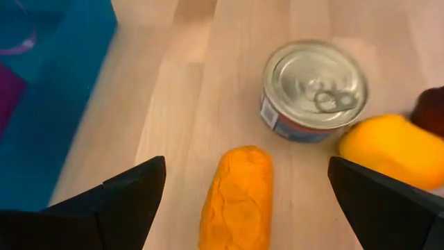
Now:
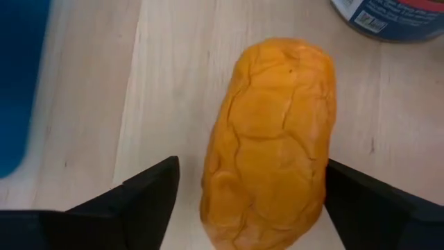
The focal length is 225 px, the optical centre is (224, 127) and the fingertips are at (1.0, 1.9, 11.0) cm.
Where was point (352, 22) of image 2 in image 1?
[274, 130]
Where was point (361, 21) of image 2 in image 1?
[278, 130]
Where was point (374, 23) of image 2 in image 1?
[284, 133]
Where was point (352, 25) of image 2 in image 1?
[274, 132]
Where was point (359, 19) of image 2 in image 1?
[277, 129]
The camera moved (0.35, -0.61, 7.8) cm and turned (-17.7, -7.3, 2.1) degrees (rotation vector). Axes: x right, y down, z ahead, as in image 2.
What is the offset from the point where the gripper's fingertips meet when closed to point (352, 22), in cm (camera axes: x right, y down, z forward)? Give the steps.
In image 1: (274, 130)
Lens distortion: small
Corrected for the turn = (274, 130) rotated by (17.7, 7.3, -2.1) degrees = (307, 54)
Shift in x = 307 - 352 = -45 px
Pixels from centre = 307 - 224 = 83 px
Depth = (focal length * move right - pixels from centre * move ahead) / shift = (225 * 0.35 - 83 * 7.8) / (-45) = (78.75 - 647.4) / (-45) = -568.65 / (-45) = 12.6 cm
Right of the camera = (x - centre x) * depth / focal length = (352 - 224) * 12.6 / 225 = 7.2 cm
Down from the camera = (y - centre y) * depth / focal length = (22 - 127) * 12.6 / 225 = -5.9 cm
Offset = (right, down, depth) - fingertips = (7.2, -5.9, 12.6) - (1.0, 1.9, 11.0) = (6.2, -7.8, 1.6) cm
Between the fingers? no
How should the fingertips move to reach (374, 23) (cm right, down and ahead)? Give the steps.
In image 1: (284, 133)
Lens distortion: small
Corrected for the turn = (284, 133) rotated by (17.7, 7.3, -2.1) degrees = (318, 57)
Shift in x = 318 - 374 = -56 px
Pixels from centre = 318 - 224 = 94 px
Depth = (focal length * move right - pixels from centre * move ahead) / shift = (225 * 0.35 - 94 * 7.8) / (-56) = (78.75 - 733.2) / (-56) = -654.45 / (-56) = 11.7 cm
Right of the camera: about 8.0 cm
Down from the camera: about -5.4 cm
Offset = (right, down, depth) - fingertips = (8.0, -5.4, 11.7) - (1.0, 1.9, 11.0) = (7.0, -7.3, 0.7) cm
Between the fingers? no
